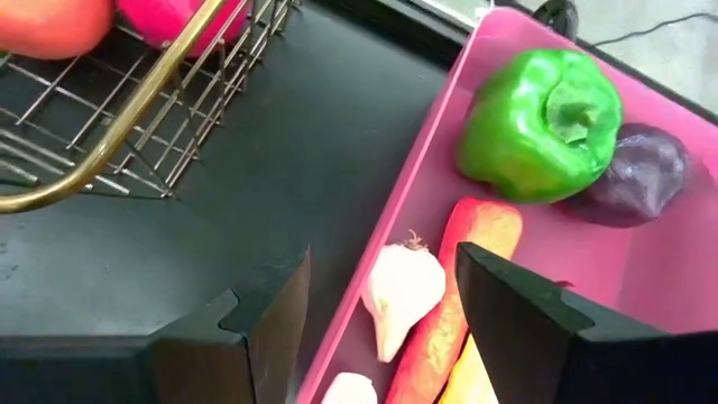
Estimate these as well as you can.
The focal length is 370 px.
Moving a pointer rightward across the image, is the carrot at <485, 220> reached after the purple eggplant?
no
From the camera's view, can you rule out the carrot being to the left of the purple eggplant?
no
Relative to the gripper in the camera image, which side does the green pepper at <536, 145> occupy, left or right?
right
